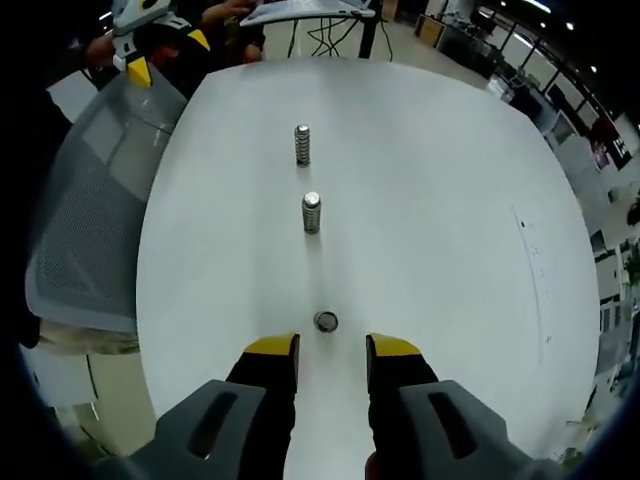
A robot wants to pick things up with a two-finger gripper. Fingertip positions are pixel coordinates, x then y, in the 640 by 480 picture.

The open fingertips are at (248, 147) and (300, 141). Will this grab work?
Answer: No

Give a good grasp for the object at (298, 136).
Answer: [[284, 161], [319, 136]]

